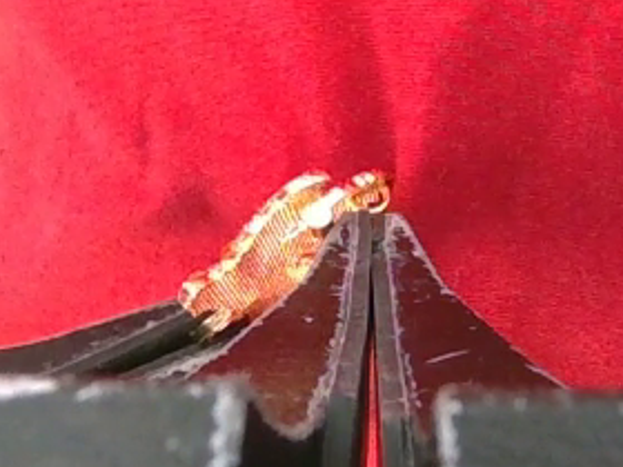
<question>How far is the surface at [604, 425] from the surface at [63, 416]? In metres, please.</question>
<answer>0.021 m</answer>
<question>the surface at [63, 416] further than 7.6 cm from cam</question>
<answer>no</answer>
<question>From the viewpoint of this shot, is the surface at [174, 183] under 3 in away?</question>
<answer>no</answer>
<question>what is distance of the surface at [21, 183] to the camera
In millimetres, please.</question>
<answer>233 mm</answer>
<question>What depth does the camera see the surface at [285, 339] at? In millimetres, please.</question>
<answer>94 mm</answer>
